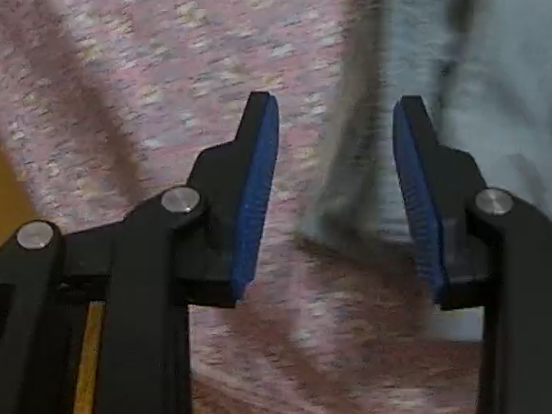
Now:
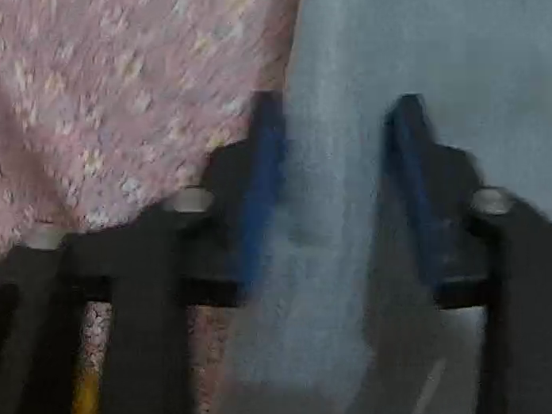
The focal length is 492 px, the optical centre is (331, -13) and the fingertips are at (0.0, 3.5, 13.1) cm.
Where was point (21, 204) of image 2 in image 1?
[63, 137]
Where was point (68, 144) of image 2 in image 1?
[131, 78]
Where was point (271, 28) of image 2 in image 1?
out of view
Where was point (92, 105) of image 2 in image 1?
[155, 44]
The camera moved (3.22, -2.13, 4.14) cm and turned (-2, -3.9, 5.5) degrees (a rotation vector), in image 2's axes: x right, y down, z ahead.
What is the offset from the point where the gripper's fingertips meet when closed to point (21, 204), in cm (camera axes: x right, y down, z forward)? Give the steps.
Match in image 1: (63, 137)
Lens distortion: too large to triangulate
Estimated depth ≈ 15.5 cm
Right of the camera ≈ -12.5 cm
Down from the camera ≈ 8.8 cm
From the fingertips = (right, down, depth) − fingertips = (-12.5, 8.8, 15.5) − (0.0, 3.5, 13.1) = (-12.5, 5.3, 2.4) cm
Between the fingers? no
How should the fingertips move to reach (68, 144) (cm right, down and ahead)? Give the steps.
Match in image 1: (131, 78)
Lens distortion: too large to triangulate
Estimated depth ≈ 16.1 cm
Right of the camera ≈ -10.0 cm
Down from the camera ≈ 6.0 cm
From the fingertips = (right, down, depth) − fingertips = (-10.0, 6.0, 16.1) − (0.0, 3.5, 13.1) = (-10.0, 2.5, 3.0) cm
Between the fingers? no
